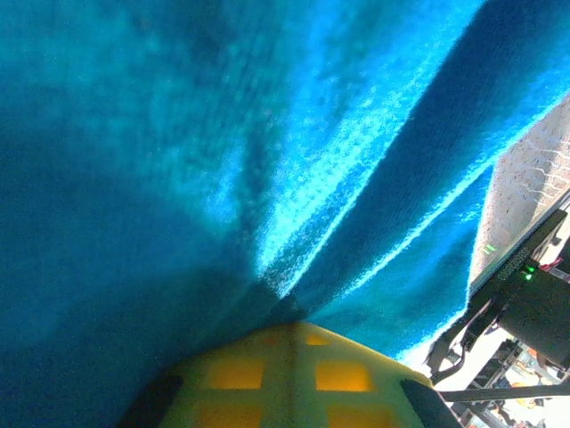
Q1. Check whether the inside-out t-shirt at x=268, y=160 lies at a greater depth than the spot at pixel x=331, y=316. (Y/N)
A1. N

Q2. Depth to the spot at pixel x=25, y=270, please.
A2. 0.049 metres

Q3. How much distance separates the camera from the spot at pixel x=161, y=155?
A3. 0.052 metres

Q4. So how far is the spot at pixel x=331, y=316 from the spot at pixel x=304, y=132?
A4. 0.059 metres

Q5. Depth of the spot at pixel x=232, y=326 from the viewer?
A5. 0.078 metres

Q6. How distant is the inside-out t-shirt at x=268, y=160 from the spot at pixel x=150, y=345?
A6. 0.043 metres

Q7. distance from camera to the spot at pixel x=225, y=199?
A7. 0.061 metres

